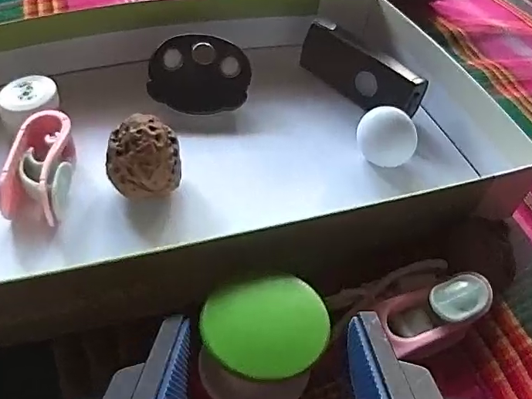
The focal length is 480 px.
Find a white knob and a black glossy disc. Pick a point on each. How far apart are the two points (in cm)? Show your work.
White knob: at (386, 136), depth ≈ 19.4 cm
Black glossy disc: at (198, 72), depth ≈ 20.7 cm
Gap in the image plane ≈ 8.6 cm
Depth gap = 20.7 − 19.4 = 1.3 cm
Total distance = √(gap in the image plane² + depth gap²) = √(8.6² + 1.3²) = 8.7 cm
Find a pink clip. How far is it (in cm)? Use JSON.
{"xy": [37, 174], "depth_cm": 16.3}
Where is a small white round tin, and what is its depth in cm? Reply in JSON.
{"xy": [26, 96], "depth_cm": 17.8}
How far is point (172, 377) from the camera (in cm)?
9.5
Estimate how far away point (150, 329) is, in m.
0.14
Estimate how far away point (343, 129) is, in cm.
22.0
